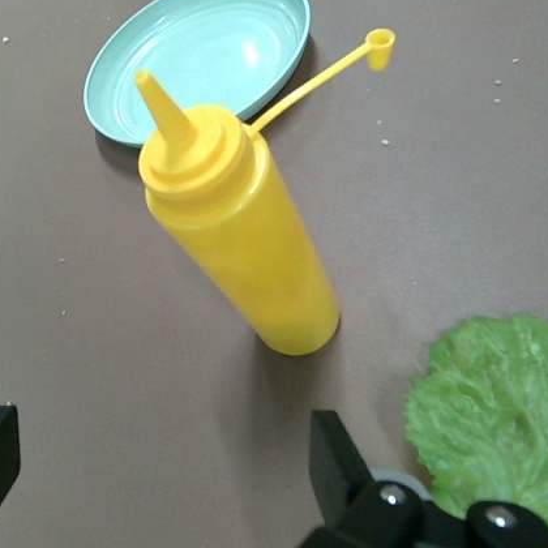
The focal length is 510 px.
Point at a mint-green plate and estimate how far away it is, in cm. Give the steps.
Pixel: (221, 39)
Opposite edges: (86, 83), (308, 27)
Size in pixels = √((308 - 86)² + (83 - 27)²) = 229 px
Real size ≈ 19.5 cm
Distance = focal length · real size / size in pixels = 510 · 19.5 / 229 = 43.4 cm
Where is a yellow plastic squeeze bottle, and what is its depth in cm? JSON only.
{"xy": [215, 189], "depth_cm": 16.1}
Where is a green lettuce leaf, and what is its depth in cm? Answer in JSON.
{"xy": [510, 416], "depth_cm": 21.4}
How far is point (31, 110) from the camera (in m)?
0.508
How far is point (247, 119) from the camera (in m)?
0.372
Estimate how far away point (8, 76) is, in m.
0.564
